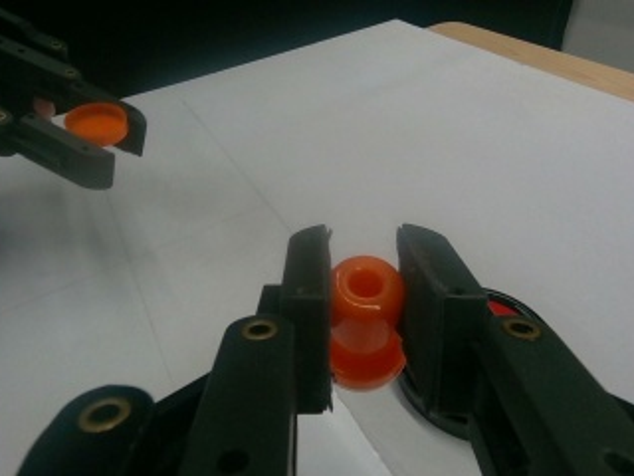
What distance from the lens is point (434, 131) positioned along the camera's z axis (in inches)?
13.07

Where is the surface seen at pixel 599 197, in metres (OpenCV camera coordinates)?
(0.172, -0.025, 0.258)

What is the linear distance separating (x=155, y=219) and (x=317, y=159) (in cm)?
12.1

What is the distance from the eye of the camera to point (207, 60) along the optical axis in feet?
1.92

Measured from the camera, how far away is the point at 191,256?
257mm

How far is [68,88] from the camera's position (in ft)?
0.69

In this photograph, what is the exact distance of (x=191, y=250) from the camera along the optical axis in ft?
0.85

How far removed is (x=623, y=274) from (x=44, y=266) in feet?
1.06

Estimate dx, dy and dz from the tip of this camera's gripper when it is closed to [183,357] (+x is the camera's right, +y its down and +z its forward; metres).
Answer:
(-0.074, 0.050, 0.092)

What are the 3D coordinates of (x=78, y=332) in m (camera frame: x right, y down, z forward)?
(-0.122, 0.048, 0.222)

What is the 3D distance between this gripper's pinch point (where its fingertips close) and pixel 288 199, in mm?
182

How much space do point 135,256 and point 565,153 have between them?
29.2 cm

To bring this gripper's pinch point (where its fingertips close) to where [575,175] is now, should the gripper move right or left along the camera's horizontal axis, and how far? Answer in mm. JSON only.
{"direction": "right", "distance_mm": 158}

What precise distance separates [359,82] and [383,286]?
0.36 metres

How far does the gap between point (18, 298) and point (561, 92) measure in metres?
0.42

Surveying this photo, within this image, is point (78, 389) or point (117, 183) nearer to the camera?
point (78, 389)

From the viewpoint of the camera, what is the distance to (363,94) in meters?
0.39

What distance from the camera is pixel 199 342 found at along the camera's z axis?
211 millimetres

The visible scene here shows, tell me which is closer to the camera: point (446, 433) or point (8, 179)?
point (446, 433)

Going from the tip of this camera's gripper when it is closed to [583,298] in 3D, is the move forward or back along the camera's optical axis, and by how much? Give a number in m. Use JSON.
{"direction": "forward", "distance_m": 0.093}

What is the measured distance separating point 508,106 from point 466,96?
3.7cm

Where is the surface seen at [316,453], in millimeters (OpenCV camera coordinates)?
(0, 83, 166)

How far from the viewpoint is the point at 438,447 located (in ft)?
0.53

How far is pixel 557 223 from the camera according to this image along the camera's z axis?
245mm

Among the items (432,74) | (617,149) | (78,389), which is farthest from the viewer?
(432,74)

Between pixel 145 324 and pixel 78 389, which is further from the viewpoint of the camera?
pixel 145 324

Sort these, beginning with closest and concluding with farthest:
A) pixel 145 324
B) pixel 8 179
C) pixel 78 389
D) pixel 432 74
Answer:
pixel 78 389 < pixel 145 324 < pixel 8 179 < pixel 432 74
